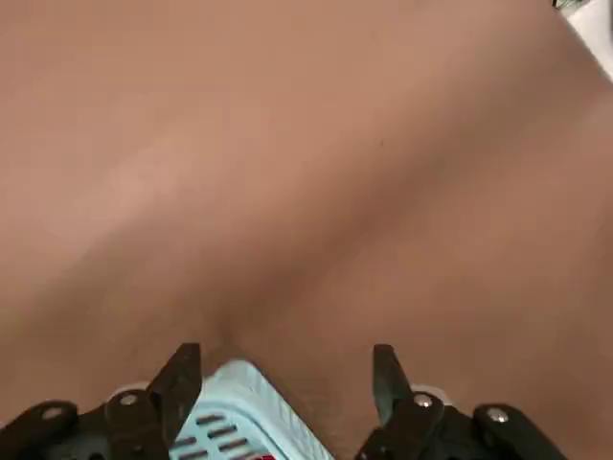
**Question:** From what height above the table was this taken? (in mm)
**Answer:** The camera is at 468 millimetres.

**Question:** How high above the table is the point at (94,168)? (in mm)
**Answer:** Its height is 0 millimetres.

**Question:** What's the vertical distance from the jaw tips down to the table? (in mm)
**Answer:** I'd estimate 312 millimetres.

